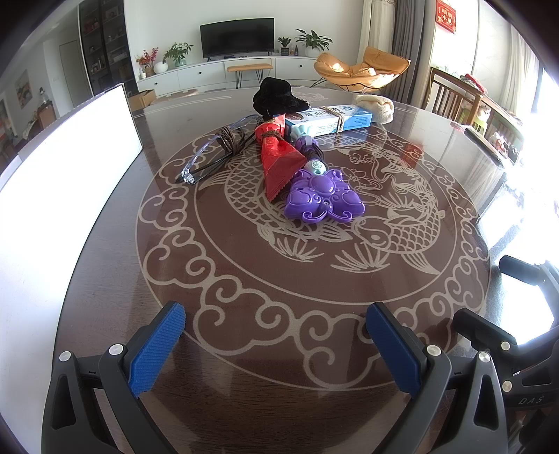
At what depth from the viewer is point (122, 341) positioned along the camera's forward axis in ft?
0.320

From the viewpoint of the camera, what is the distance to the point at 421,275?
124mm

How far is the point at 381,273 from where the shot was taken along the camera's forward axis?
12.6 cm

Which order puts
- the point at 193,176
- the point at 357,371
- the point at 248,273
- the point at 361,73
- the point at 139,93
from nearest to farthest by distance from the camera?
the point at 357,371
the point at 248,273
the point at 193,176
the point at 361,73
the point at 139,93

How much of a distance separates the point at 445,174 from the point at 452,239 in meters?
0.124

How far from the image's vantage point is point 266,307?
11.5 centimetres

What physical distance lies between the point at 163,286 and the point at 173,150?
0.176 meters

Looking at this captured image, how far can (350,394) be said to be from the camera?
3.34 inches

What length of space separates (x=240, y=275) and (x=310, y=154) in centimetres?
11.5

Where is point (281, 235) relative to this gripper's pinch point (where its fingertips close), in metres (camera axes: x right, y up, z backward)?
(0.005, 0.039, -0.013)

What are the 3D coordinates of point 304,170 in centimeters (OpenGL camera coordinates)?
(2.4, 5.6, -15.8)

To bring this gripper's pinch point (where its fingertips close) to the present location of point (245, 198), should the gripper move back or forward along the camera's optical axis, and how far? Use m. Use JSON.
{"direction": "forward", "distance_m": 0.035}

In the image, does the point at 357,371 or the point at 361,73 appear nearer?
the point at 357,371

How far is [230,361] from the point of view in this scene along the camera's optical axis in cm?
9.7

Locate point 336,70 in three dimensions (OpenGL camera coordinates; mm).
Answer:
(544, 1493, -1366)

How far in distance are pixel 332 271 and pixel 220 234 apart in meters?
0.077

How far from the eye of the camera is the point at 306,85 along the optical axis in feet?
6.795

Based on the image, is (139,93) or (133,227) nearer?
(133,227)

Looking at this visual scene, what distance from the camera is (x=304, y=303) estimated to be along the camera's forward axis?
0.116 meters

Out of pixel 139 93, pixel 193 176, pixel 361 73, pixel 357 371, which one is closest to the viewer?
pixel 357 371

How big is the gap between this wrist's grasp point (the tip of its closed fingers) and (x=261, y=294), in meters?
0.014

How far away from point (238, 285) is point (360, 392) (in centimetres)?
9.2

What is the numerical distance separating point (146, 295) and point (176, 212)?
0.231ft

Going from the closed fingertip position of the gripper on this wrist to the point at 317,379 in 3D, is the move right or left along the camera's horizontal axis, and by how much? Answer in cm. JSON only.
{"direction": "right", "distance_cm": 2.2}

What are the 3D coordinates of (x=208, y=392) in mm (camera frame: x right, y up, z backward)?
(-33, -76, -86)

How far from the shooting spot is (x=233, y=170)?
0.618 ft

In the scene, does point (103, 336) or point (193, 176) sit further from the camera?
point (193, 176)
